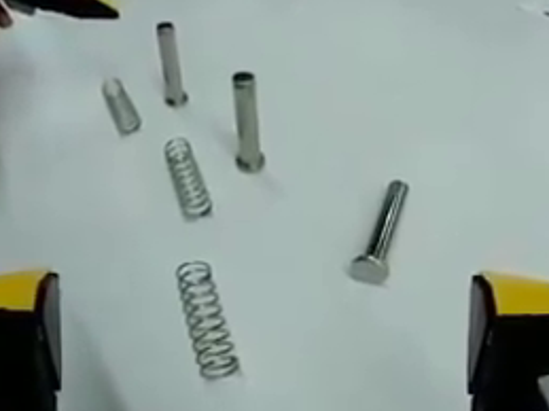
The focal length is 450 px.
### What is the distance between the camera and pixel <412, 219>?
It's 227mm away.

### What is the distance between the camera and pixel <151, 221>?
It's 231mm away.

### What is the distance between the camera and pixel <374, 386>?
It's 167mm away.

### What is the distance between the camera and pixel <365, 210>?
It's 233mm away.

### What is the distance between the camera and pixel <164, 115>?
It's 297mm away.

### What is the distance between the camera and pixel <134, 297>?
It's 199mm away.

